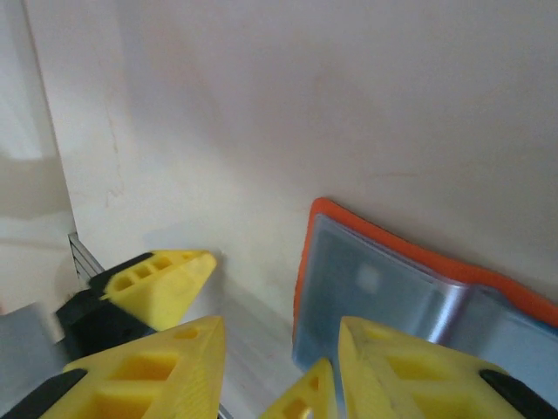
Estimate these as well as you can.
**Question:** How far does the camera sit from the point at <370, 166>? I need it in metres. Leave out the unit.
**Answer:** 0.133

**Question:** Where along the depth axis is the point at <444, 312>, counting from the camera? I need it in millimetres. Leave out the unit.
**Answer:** 115

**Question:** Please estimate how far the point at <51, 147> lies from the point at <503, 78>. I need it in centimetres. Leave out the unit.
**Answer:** 56.3

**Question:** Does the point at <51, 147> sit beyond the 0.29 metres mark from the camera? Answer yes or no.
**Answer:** yes

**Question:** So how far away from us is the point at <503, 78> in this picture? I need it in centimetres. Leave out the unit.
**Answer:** 9.5

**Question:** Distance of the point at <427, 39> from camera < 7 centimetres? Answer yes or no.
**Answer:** no

